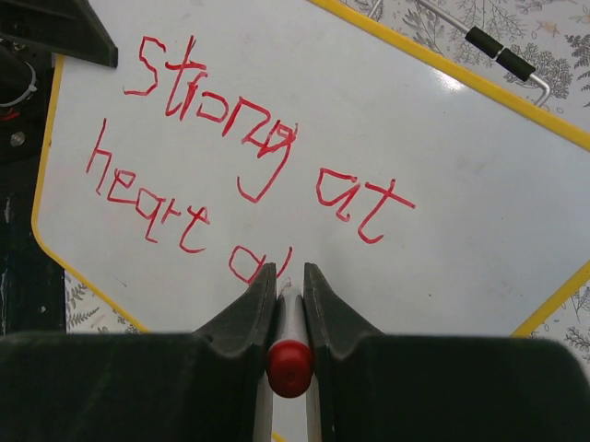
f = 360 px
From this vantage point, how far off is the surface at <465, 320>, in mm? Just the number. 192
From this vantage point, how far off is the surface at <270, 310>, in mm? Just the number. 98
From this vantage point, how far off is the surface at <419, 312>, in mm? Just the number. 202
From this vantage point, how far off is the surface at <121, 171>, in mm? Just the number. 262
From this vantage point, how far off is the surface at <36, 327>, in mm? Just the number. 362
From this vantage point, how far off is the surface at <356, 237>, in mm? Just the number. 206
